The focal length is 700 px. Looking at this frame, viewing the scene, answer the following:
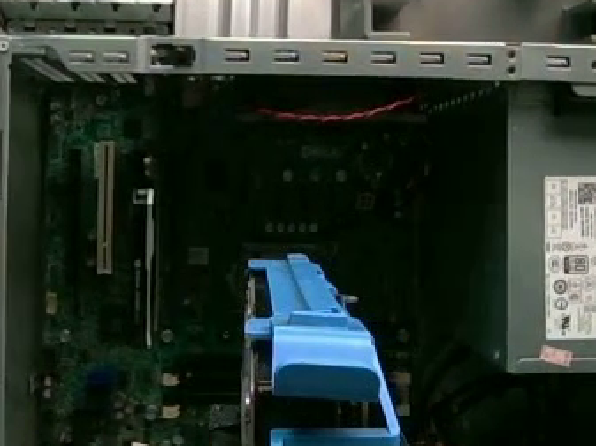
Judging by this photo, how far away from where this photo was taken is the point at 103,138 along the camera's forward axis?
17.77 inches

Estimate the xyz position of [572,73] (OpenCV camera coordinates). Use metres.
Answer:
(0.126, -0.069, 0.322)

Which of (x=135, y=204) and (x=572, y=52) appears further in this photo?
(x=135, y=204)

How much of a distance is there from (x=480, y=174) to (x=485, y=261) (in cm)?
4.5

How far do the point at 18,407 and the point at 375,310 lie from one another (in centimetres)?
23.2

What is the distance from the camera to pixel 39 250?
446mm

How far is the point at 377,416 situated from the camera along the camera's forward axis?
119mm

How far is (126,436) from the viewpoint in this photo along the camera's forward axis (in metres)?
0.461

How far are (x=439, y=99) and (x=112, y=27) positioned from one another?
0.668 ft

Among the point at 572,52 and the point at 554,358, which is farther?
the point at 554,358

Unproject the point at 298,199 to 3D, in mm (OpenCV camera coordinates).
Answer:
(0, -16, 465)

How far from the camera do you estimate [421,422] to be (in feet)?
1.558

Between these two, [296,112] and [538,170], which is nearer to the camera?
[538,170]

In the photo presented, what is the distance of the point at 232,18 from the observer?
473mm

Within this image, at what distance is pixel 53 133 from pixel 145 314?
0.143 m

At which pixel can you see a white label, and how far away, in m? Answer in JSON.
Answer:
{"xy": [586, 238], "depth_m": 0.341}

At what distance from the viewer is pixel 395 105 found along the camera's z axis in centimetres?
44.7

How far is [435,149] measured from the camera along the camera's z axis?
17.64 inches

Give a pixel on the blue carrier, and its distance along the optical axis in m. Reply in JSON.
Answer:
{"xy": [324, 429], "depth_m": 0.117}
